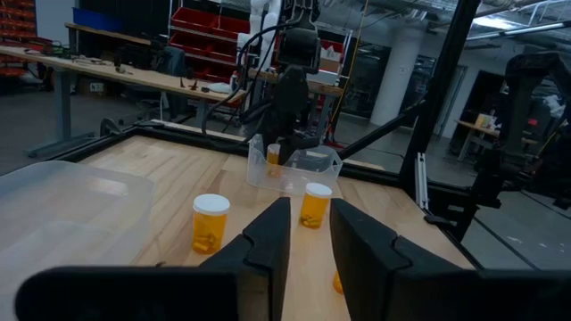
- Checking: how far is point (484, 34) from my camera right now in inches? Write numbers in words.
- one hundred eighty-one inches
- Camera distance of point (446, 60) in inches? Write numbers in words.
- twenty-seven inches
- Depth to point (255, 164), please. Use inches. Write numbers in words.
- twenty-two inches
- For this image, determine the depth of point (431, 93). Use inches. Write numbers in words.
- twenty-eight inches
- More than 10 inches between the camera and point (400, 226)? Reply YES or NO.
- YES
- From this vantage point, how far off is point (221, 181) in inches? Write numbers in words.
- twenty-three inches
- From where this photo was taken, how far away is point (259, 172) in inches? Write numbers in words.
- twenty-three inches
